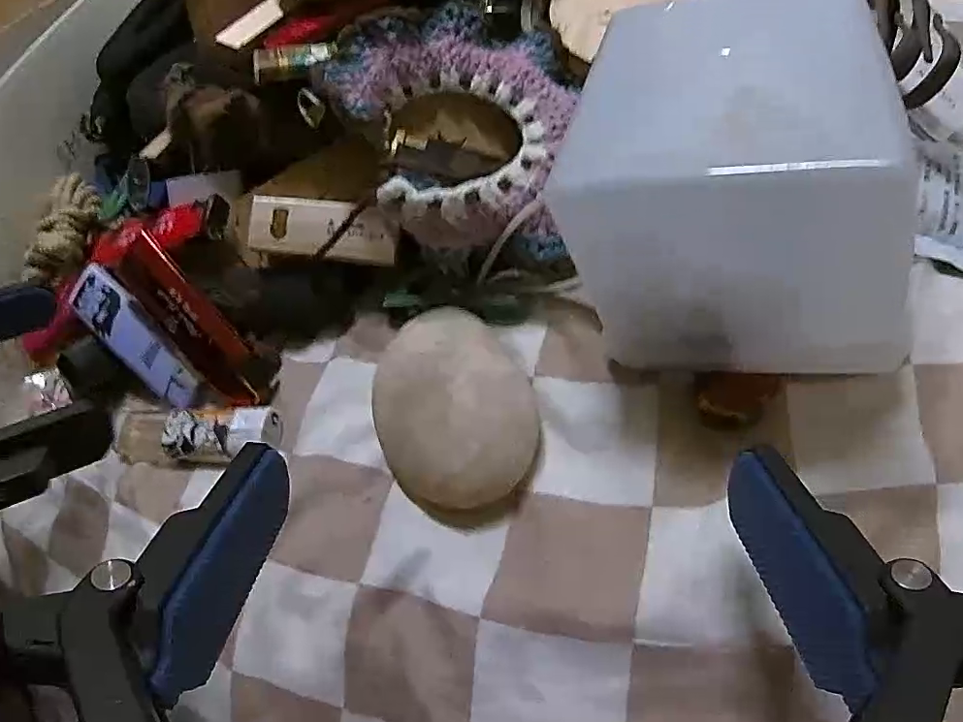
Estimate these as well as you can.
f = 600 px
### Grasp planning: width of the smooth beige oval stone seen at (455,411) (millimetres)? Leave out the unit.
48

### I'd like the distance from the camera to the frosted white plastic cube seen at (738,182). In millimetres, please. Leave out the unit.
113

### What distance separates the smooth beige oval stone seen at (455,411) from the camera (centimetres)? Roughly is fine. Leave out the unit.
16

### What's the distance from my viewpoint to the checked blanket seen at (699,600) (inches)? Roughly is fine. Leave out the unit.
5

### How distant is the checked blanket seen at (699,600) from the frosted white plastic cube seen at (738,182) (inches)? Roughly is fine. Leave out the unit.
4

